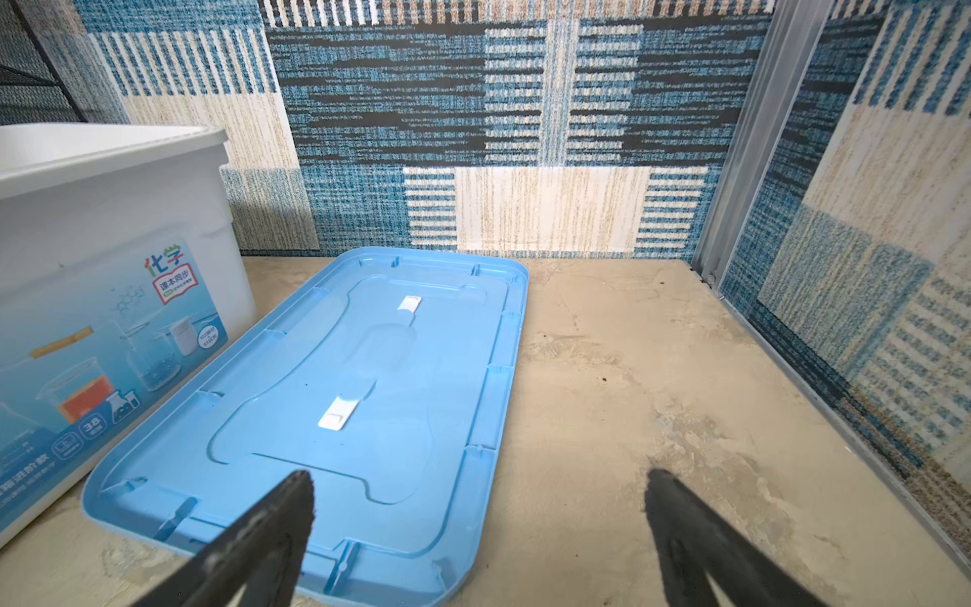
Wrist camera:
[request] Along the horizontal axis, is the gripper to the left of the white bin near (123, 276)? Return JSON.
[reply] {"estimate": false}
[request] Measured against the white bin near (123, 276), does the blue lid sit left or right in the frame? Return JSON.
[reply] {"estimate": "right"}
